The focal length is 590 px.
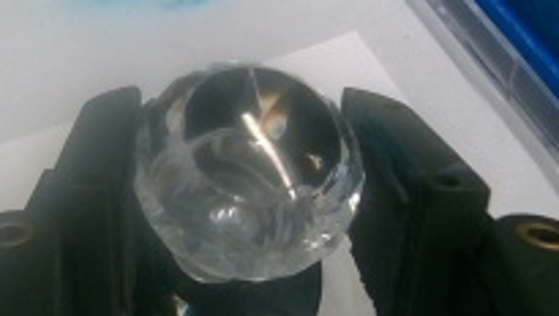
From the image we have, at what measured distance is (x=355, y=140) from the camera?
9.4cm

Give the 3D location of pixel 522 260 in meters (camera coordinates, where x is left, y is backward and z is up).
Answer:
(-0.027, -0.072, -0.011)

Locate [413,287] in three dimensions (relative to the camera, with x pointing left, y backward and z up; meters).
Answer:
(-0.017, -0.083, -0.017)

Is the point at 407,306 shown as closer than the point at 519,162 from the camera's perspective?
Yes

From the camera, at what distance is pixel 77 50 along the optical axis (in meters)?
0.166

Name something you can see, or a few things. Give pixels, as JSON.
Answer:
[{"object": "black stamp", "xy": [244, 167]}]

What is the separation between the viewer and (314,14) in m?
0.189

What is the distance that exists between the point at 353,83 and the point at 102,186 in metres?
0.116

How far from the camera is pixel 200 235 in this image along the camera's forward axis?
0.081 metres

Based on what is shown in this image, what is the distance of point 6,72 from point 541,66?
5.93 inches

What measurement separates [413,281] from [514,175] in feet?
0.338

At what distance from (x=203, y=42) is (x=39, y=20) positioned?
0.164 ft

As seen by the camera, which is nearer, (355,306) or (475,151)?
(355,306)

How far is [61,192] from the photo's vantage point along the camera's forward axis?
0.241 ft

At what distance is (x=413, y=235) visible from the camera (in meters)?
0.081

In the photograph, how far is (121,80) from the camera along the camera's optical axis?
0.164m

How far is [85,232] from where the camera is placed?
0.245 feet
